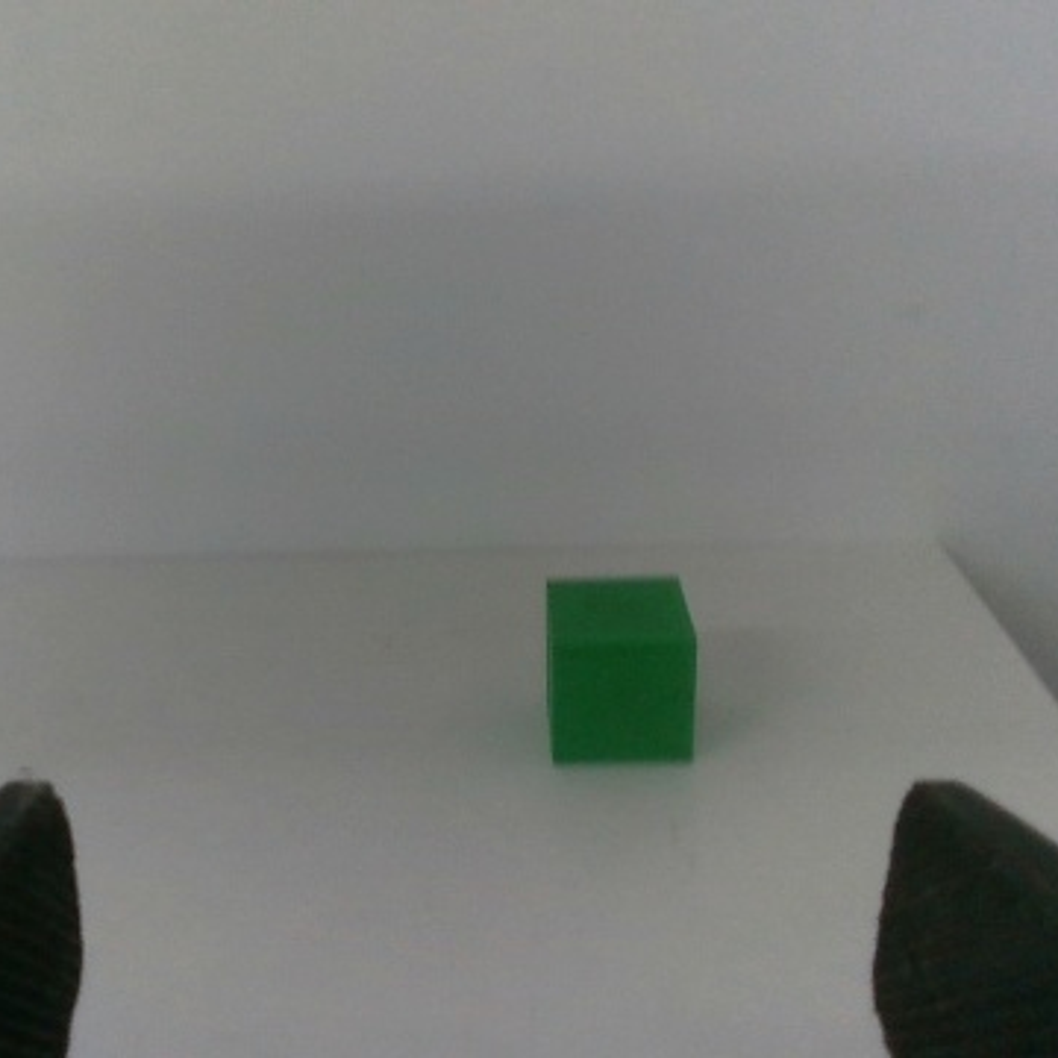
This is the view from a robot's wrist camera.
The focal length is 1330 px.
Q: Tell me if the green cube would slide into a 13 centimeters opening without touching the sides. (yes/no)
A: yes
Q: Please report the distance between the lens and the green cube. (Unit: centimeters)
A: approximately 46.2 centimeters
